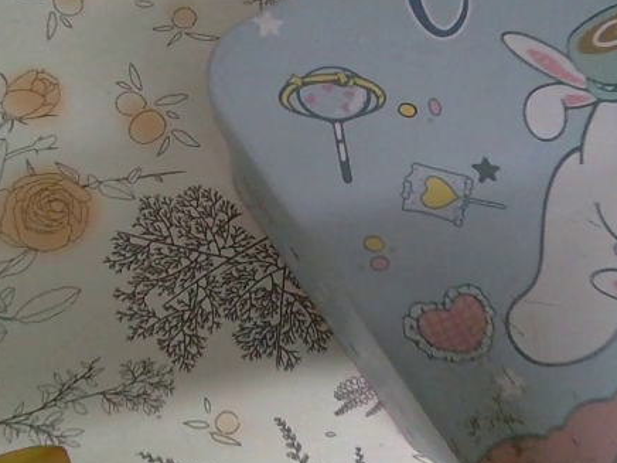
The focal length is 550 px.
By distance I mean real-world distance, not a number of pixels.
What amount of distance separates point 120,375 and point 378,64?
0.123m

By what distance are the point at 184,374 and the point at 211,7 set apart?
12.9cm

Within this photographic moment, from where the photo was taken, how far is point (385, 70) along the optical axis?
0.123m

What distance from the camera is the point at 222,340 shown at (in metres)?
0.180

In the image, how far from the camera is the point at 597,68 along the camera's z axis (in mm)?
128

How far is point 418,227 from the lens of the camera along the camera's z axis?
117 mm

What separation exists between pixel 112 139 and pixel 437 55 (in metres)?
0.116

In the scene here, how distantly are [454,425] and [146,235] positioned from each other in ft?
0.392

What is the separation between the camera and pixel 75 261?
182mm

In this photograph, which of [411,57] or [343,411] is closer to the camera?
[411,57]

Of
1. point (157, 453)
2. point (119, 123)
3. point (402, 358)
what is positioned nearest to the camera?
point (402, 358)

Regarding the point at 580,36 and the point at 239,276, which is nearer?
the point at 580,36

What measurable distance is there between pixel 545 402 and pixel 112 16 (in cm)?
18.5

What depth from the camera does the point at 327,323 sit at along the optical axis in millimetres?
179

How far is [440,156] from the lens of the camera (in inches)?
4.74

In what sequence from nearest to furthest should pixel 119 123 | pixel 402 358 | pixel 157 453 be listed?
pixel 402 358 → pixel 157 453 → pixel 119 123

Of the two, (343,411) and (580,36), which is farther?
(343,411)

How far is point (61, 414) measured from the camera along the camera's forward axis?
0.563 feet

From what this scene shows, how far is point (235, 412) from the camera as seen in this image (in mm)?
176

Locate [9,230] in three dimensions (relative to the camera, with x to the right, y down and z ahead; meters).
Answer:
(-0.096, 0.000, 0.182)

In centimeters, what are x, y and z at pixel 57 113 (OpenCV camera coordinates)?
(-8.4, -3.9, 19.2)

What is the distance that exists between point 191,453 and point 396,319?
0.097 meters

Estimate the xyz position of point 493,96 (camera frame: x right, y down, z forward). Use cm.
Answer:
(4.2, -3.0, 12.4)
